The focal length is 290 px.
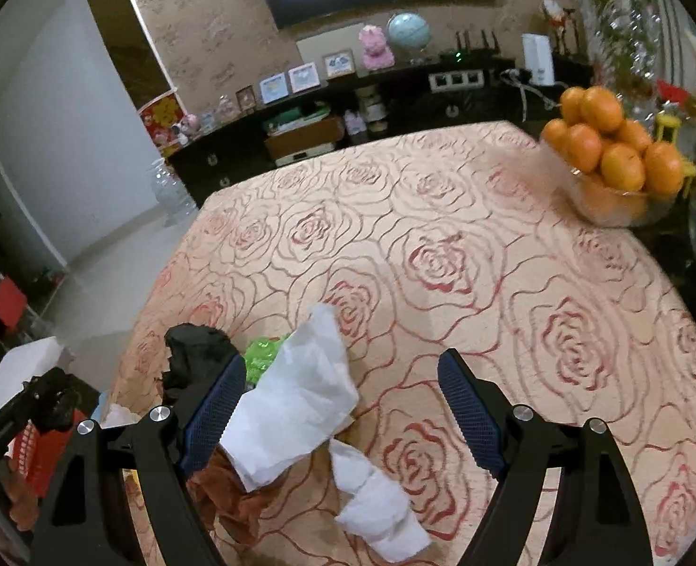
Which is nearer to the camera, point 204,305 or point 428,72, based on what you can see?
point 204,305

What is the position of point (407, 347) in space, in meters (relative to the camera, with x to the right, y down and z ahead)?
(0.045, 0.048, 0.214)

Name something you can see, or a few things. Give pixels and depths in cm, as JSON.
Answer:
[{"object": "rose tablecloth", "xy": [439, 263], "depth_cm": 26.0}]

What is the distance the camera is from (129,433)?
6.0 centimetres

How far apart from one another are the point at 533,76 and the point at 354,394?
141.0 cm

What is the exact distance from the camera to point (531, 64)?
80.3 cm

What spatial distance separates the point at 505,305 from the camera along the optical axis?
0.688ft

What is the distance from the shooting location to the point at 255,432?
150mm

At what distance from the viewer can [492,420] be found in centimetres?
7.0

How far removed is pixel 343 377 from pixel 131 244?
234.8 cm

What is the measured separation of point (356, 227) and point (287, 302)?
12.0 centimetres

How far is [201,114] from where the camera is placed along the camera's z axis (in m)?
1.174

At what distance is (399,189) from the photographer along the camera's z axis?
36.6 cm

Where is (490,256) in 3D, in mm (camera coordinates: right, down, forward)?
(133, -25, 248)

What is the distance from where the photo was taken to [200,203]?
54.64 inches

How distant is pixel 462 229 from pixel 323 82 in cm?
113.4

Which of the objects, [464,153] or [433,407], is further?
[464,153]

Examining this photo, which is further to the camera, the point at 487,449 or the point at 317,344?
the point at 317,344
